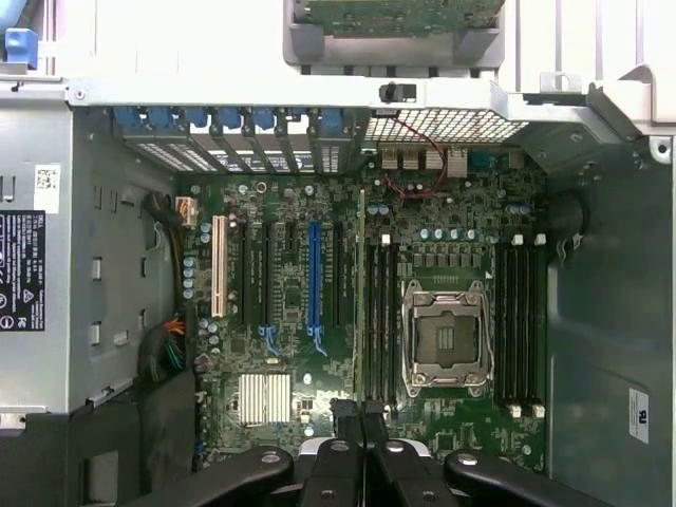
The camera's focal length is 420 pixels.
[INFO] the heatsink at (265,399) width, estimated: 1.8 in.
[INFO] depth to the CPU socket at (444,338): 14.3 in.
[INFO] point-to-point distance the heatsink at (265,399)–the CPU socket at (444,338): 6.5 in.
